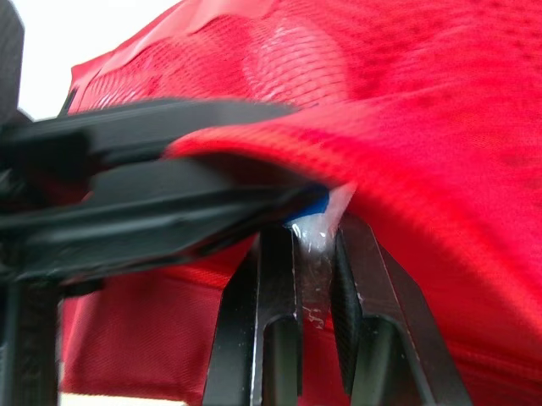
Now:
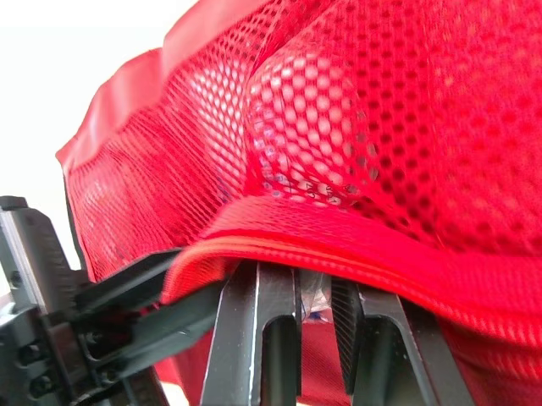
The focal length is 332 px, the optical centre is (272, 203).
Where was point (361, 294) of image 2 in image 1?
on the gripper
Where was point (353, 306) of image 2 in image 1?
on the gripper
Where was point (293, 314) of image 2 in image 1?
on the gripper
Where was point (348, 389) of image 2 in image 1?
on the gripper
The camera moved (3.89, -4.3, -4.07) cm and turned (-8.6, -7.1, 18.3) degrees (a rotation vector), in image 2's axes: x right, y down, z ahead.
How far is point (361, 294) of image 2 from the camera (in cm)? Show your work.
Same point in image 1: it moves with the camera, so can't triangulate
Depth ≈ 6.3 cm
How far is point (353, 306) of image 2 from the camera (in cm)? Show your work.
Same point in image 1: it moves with the camera, so can't triangulate
Depth ≈ 6.4 cm
